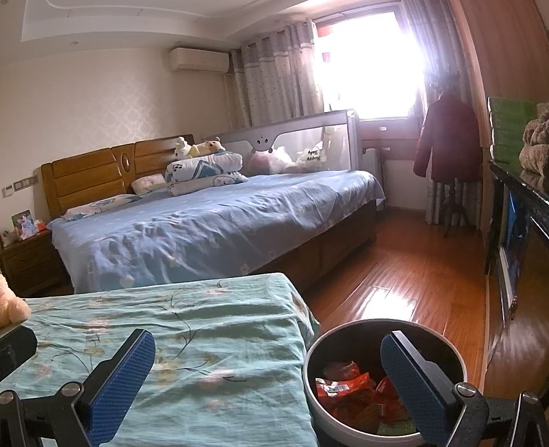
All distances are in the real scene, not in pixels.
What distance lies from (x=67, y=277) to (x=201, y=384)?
87.25 inches

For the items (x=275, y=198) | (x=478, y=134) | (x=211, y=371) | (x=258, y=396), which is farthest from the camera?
(x=478, y=134)

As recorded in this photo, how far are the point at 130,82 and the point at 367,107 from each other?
8.258ft

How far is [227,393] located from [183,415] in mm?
54

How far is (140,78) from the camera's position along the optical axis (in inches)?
98.14

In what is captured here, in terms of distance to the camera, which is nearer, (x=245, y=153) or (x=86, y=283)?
(x=86, y=283)

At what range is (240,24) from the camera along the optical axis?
258.5 cm

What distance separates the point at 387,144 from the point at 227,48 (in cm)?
235.9

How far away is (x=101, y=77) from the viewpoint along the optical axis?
2.162m

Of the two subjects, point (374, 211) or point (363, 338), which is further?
point (374, 211)

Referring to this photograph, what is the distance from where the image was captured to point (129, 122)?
8.167 ft

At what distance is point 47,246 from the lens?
1.629 m

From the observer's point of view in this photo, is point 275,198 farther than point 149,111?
No

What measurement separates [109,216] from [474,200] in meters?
2.719

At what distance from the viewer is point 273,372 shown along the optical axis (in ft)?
0.872

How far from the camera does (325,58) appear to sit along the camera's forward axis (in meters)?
2.576

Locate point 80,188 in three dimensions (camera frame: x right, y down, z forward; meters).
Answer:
(-1.771, -0.377, 2.054)

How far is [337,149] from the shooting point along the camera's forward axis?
1.992 metres

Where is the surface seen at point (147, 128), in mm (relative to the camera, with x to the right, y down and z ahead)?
(-1368, -1071, 2647)

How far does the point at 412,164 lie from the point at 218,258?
7.347ft

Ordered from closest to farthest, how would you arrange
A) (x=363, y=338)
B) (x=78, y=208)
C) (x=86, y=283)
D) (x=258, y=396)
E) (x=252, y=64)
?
(x=258, y=396) → (x=363, y=338) → (x=86, y=283) → (x=78, y=208) → (x=252, y=64)

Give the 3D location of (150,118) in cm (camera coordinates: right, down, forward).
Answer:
(-135.5, -120.4, 266.3)

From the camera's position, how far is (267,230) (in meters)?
0.957
